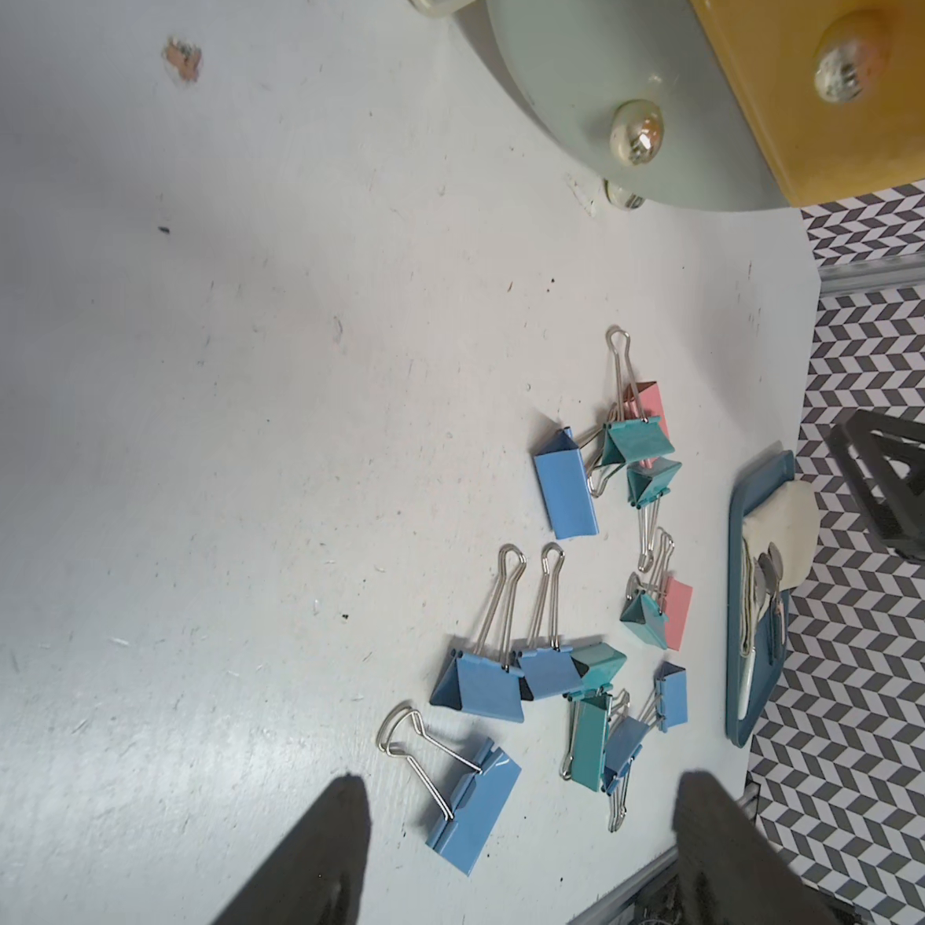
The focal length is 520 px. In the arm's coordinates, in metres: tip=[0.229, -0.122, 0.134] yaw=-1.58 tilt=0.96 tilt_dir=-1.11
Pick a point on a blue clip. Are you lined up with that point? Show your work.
Blue clip: pixel (469, 805)
Going straight down, the gripper lands at: (206, 633)
Offset right in the image ≈ 0.114 m
Offset up in the image ≈ -0.110 m
Image right, in the arm's axes = (cos(yaw), sin(yaw)) = (cos(-1.58), sin(-1.58)) = (-0.009, -1.000)
Image up, in the arm's axes = (-sin(yaw), cos(yaw)) = (1.000, -0.009)
Move = offset right * image right + offset up * image up = 0.114 * (-0.009, -1.000) + (-0.110) * (1.000, -0.009) = (-0.111, -0.113) m
New position = tip + move = (0.229, -0.122) + (-0.111, -0.113) = (0.118, -0.235) m
Length of the move = sqrt((-0.111)^2 + (-0.113)^2) = 0.158 m
Lined up (within 0.02 m)? 0.158 >= 0.02, so no
